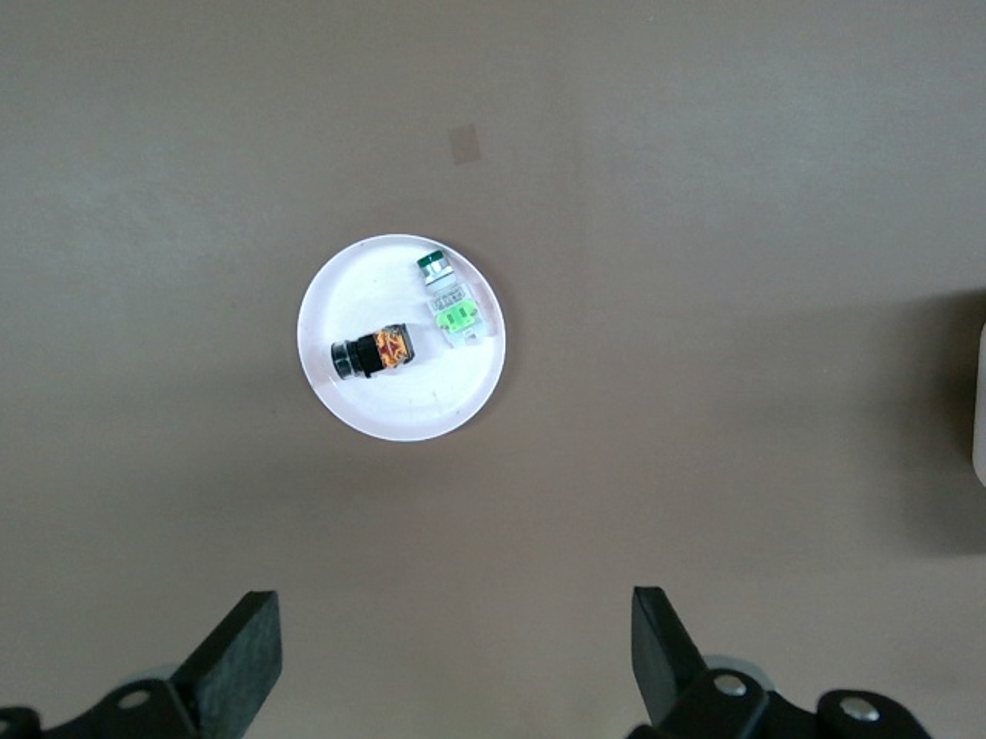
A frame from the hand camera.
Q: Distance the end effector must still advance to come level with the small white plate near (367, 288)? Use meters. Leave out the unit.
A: 0.380
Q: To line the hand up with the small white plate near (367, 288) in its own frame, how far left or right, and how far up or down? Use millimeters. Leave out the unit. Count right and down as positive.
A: [-107, -108]
